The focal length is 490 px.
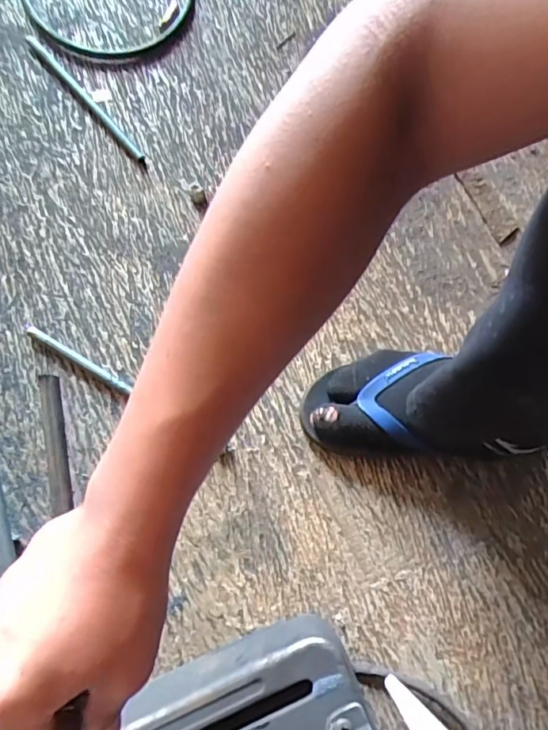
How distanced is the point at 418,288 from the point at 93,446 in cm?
40.5

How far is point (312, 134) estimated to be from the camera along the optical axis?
0.175 meters

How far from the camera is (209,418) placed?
0.213 meters

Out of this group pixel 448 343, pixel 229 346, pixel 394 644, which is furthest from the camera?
pixel 448 343

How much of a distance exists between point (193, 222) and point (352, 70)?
0.448 m

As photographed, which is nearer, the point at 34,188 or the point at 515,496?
the point at 515,496

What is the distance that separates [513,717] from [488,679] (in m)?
0.037

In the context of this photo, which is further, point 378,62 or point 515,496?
point 515,496

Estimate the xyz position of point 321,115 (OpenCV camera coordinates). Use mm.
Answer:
(17, -88, 173)

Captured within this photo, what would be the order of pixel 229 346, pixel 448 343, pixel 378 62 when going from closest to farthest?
pixel 378 62 < pixel 229 346 < pixel 448 343

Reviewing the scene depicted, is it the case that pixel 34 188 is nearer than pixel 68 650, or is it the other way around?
pixel 68 650

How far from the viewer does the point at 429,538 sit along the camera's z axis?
0.498 m

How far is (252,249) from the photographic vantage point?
189 mm

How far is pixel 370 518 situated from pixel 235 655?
18.0cm

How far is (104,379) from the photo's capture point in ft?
1.725

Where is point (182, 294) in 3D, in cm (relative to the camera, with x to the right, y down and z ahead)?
(-3.8, -3.0, 20.6)

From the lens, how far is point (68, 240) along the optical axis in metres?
0.578

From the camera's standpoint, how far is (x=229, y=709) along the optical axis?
15.34 inches

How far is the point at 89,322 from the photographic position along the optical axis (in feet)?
1.801

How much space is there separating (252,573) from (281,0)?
76.0 cm

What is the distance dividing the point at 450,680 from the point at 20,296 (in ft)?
1.956

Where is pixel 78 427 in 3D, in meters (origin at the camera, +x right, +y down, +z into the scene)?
(-0.206, 0.066, 0.518)

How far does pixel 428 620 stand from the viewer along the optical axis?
0.477 metres
